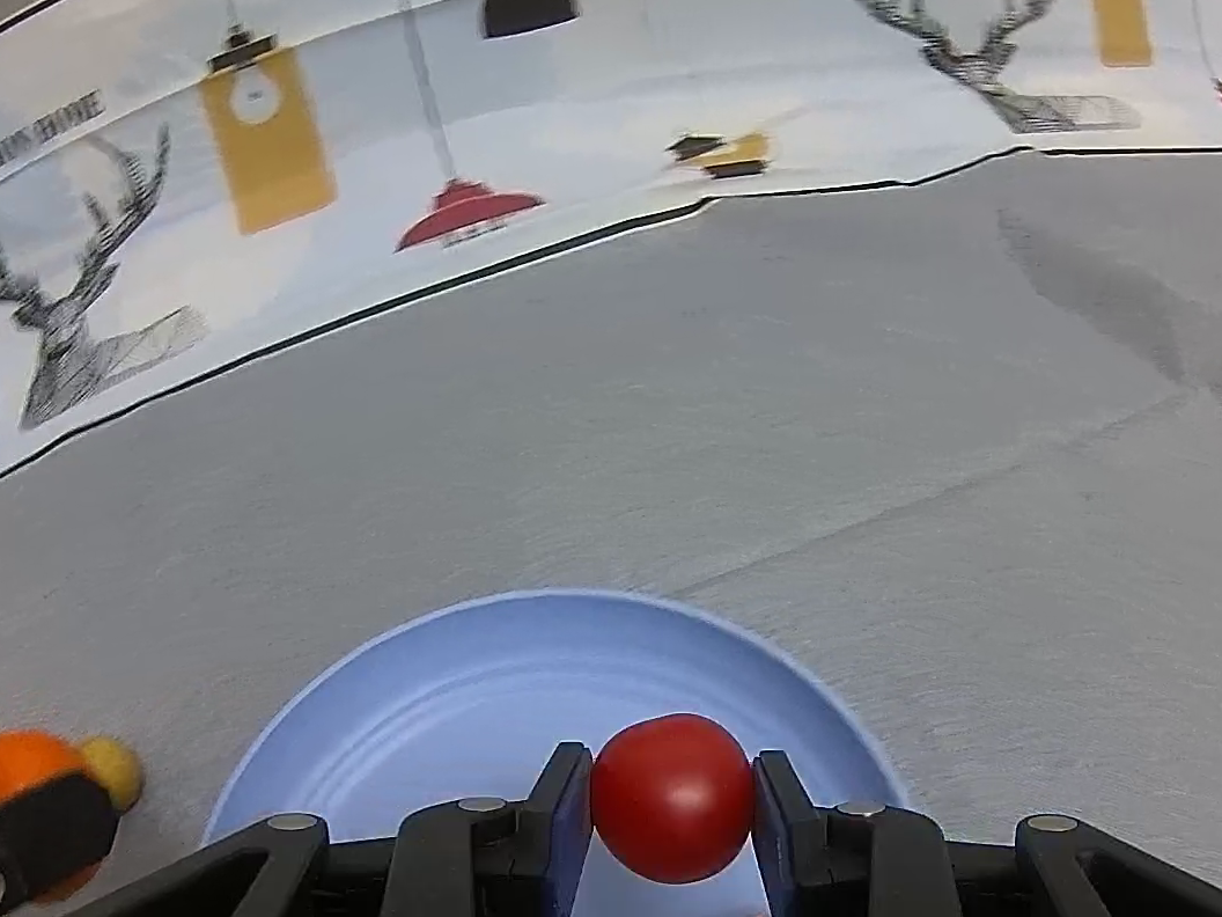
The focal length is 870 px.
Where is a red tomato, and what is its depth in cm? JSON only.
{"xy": [671, 815], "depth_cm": 12.7}
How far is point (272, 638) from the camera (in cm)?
28.9
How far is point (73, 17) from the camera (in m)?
0.331
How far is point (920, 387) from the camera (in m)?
0.336
